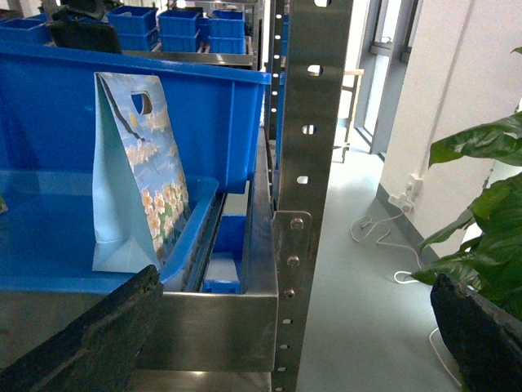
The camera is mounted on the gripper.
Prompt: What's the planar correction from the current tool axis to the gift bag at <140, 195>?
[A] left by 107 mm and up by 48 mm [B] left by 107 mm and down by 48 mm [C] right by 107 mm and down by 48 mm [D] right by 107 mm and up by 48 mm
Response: [B]

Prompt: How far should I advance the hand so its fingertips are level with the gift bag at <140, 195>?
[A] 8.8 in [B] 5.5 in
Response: [B]

